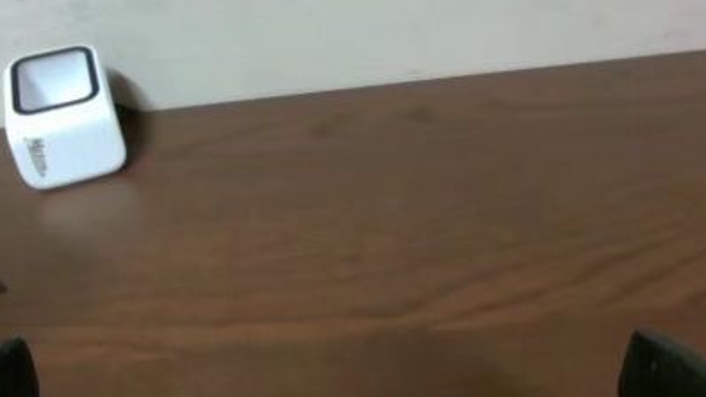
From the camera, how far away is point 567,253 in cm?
36.5

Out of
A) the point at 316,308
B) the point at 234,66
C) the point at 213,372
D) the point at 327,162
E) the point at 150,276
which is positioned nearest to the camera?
the point at 213,372

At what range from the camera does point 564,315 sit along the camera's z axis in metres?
0.324

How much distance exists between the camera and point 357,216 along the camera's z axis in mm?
419

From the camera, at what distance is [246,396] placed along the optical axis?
29.9 centimetres

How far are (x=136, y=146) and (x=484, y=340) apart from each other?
382 mm

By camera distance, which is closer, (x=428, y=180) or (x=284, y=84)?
(x=428, y=180)

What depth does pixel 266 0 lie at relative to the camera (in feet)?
1.805

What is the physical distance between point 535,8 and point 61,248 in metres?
0.483

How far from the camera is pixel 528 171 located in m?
0.447

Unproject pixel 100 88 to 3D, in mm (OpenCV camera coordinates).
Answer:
(-218, -95, 484)

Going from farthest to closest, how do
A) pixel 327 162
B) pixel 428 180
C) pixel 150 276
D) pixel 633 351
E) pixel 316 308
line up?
pixel 327 162
pixel 428 180
pixel 150 276
pixel 316 308
pixel 633 351

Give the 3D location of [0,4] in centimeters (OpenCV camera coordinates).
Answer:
(-34.1, -18.8, 53.2)

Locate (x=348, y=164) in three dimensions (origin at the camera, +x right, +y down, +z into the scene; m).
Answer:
(-0.004, -0.028, 0.482)

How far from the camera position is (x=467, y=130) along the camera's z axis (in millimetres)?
511

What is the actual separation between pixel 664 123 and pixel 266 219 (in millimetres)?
338

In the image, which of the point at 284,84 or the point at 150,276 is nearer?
the point at 150,276

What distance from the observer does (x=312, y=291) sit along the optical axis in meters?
0.358

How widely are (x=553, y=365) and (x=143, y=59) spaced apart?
474 millimetres

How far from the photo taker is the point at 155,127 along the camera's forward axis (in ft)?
1.900

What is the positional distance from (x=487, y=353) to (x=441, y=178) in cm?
17.2

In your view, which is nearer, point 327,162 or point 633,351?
point 633,351

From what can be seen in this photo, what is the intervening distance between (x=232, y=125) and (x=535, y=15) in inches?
12.64
